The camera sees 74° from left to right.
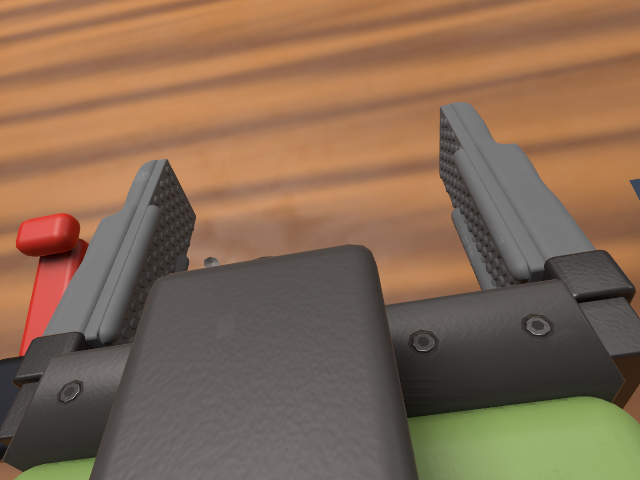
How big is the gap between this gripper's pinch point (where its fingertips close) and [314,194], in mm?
121

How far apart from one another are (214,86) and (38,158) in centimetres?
14.7

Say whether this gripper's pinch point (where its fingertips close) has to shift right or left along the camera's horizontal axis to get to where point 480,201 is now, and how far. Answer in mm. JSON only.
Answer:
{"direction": "right", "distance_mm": 45}

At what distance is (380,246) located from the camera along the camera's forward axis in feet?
0.831

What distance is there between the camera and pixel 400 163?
0.277 m

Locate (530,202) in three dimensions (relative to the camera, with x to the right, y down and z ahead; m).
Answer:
(0.049, -0.009, 0.100)

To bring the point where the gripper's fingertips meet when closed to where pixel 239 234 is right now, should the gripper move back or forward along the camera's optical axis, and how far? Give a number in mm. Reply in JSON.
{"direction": "forward", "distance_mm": 116}

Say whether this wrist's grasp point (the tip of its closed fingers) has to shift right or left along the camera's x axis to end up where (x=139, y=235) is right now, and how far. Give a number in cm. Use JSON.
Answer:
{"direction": "left", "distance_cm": 4.7}

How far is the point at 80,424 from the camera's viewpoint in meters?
0.069

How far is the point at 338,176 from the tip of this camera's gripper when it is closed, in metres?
0.126

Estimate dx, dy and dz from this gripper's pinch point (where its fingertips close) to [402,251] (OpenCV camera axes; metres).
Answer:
(0.053, 0.034, 0.094)

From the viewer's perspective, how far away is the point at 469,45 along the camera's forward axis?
1.023 feet

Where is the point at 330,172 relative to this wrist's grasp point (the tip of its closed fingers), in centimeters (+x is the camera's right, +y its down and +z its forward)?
(1.1, -1.7, 12.6)

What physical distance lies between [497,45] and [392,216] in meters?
0.158

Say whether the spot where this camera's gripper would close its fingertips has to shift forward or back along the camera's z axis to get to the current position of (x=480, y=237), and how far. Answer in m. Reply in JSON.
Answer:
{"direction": "back", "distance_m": 0.038}

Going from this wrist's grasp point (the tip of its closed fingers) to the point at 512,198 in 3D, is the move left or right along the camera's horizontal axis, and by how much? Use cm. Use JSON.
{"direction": "right", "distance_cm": 5.1}

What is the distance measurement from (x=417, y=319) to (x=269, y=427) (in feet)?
0.125

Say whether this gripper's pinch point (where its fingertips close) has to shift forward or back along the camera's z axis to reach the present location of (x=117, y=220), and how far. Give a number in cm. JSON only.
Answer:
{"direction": "back", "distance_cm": 3.0}

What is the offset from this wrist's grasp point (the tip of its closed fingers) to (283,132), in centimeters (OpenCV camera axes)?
(-2.1, -4.9, 14.8)

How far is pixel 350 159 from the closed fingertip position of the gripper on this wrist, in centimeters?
13.3
